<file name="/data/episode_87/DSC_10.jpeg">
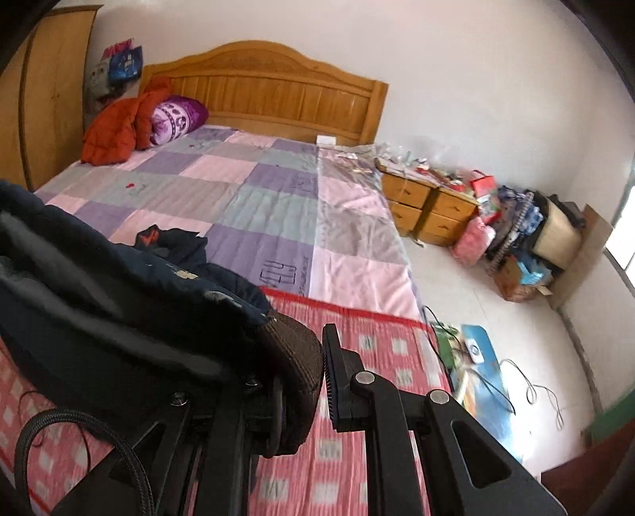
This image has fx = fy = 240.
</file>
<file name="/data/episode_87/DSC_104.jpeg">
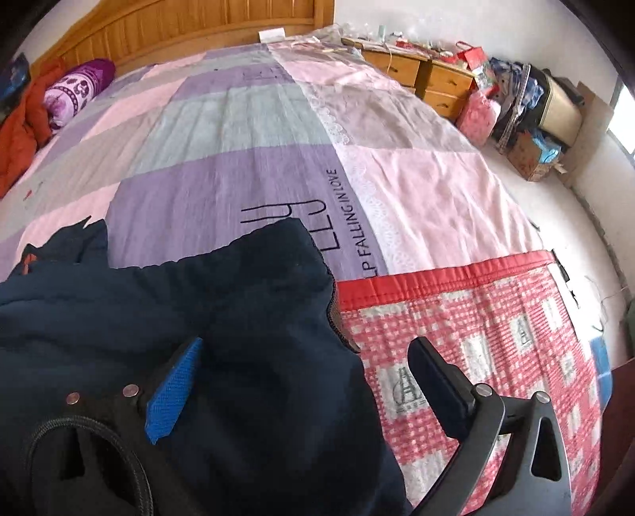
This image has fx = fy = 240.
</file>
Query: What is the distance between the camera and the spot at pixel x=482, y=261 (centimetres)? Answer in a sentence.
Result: It's about 22.5 cm away.
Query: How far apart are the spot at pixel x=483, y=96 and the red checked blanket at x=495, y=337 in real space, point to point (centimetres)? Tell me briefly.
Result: 180.4 cm
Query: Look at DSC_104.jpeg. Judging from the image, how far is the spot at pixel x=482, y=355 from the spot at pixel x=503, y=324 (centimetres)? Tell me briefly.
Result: approx 4.8 cm
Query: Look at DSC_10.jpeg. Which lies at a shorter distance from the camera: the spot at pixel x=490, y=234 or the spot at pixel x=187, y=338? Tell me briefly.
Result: Closer: the spot at pixel x=187, y=338
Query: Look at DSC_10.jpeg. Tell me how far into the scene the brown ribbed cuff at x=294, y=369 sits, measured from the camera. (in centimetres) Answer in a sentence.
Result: I'd say 7.5 cm.
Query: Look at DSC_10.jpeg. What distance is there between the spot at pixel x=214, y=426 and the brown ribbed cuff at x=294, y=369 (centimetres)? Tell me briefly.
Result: Just about 3.2 cm.
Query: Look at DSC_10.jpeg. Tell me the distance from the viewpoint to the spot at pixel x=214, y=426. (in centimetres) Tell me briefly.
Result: 5.2 cm from the camera.
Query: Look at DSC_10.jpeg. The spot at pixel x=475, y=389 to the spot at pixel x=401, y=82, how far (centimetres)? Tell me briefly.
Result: Close to 190.1 cm.
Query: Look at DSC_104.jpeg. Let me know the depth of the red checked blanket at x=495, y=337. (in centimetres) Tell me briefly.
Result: 17.7 cm or so.
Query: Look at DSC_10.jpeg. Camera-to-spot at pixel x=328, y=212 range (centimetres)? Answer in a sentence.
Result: It's roughly 89.8 cm from the lens.
